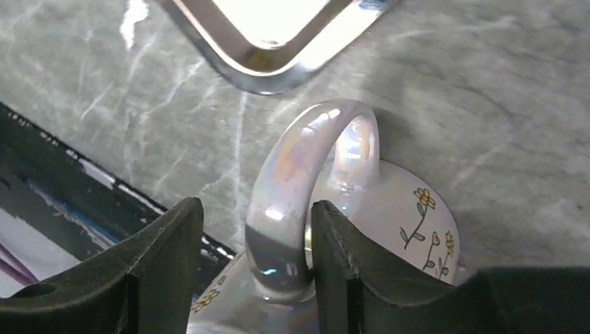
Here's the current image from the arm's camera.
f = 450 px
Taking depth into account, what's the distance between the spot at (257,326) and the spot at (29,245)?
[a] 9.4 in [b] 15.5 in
b
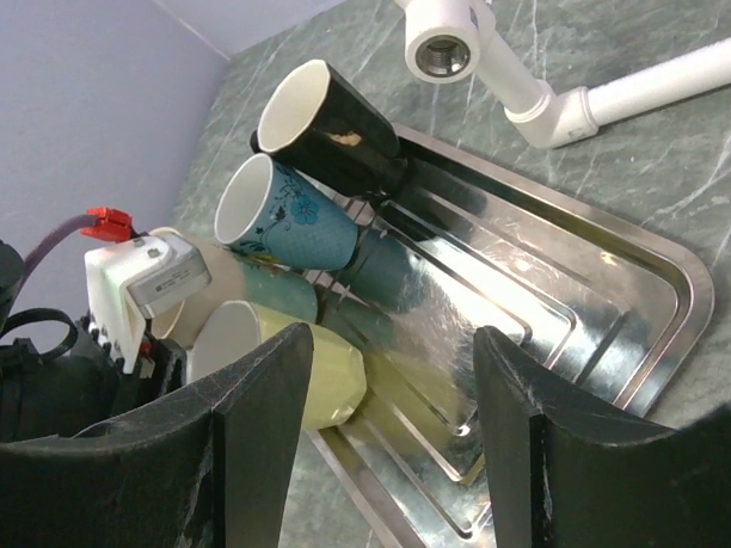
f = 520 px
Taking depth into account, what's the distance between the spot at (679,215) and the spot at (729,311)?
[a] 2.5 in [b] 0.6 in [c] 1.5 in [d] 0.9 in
a
